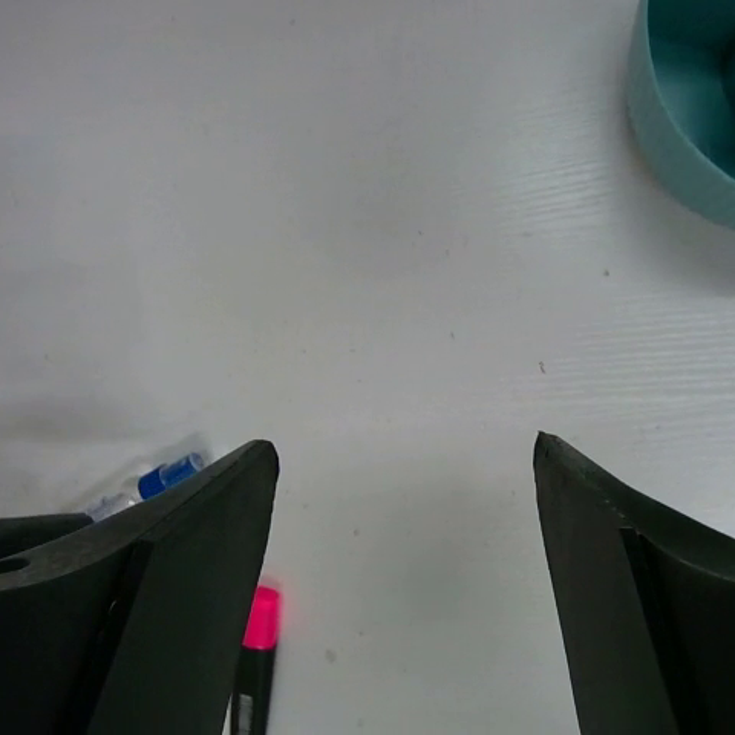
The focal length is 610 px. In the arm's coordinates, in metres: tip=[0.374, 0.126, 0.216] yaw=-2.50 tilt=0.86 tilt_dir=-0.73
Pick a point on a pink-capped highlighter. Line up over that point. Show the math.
Pink-capped highlighter: at (258, 654)
Spot straight below the gripper: (496, 392)
Offset right in the image ≈ -0.146 m
Offset up in the image ≈ -0.160 m
Image right, in the arm's axes = (cos(yaw), sin(yaw)) = (cos(-2.50), sin(-2.50)) = (-0.801, -0.598)
Image up, in the arm's axes = (-sin(yaw), cos(yaw)) = (0.598, -0.801)
Move = offset right × image right + offset up × image up = -0.146 × (-0.801, -0.598) + (-0.160) × (0.598, -0.801) = (0.021, 0.215) m
New position = tip + move = (0.374, 0.126) + (0.021, 0.215) = (0.395, 0.341) m
Distance to move = √(0.021² + 0.215²) = 0.216 m
Lined up already (within 0.02 m)? 0.216 ≥ 0.02, so no
